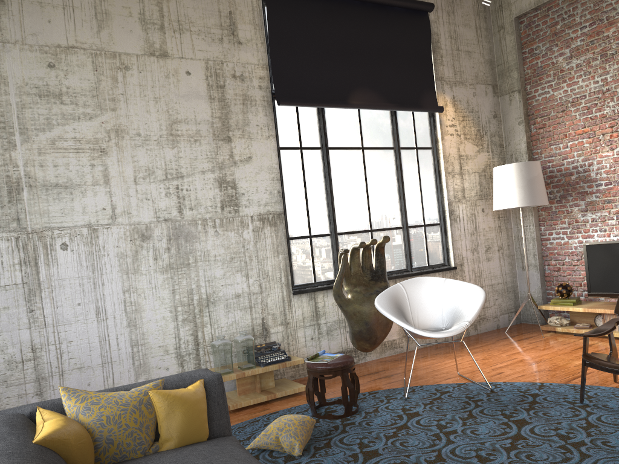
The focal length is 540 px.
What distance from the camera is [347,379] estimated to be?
14.8 ft

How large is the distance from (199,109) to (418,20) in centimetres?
336

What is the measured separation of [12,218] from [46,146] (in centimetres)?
71

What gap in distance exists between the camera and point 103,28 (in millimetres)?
5097

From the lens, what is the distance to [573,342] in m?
6.32

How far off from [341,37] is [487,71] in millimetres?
2548

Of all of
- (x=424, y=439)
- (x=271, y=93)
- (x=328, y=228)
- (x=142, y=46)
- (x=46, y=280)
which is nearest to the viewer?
(x=424, y=439)

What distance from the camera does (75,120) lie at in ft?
16.2

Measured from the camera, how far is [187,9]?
5.52 metres

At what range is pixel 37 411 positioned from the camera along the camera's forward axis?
7.96 ft

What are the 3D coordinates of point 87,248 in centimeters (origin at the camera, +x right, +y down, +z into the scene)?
(-204, -1, 494)

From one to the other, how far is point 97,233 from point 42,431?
301 cm

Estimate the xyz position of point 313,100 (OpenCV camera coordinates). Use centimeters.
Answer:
(4, -169, 610)

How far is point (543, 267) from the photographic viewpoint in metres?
7.61

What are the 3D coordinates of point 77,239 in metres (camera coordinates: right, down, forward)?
(-2.12, -0.09, 4.90)

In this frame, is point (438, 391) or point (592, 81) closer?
point (438, 391)

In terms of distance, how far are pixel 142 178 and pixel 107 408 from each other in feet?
10.3

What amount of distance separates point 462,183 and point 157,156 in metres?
4.19

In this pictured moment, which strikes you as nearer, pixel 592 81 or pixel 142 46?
pixel 142 46

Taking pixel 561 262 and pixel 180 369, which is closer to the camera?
pixel 180 369

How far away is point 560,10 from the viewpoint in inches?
277

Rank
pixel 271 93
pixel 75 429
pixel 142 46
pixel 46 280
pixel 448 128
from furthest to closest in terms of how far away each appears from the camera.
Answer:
1. pixel 448 128
2. pixel 271 93
3. pixel 142 46
4. pixel 46 280
5. pixel 75 429

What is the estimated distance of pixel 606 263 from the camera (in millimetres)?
6479
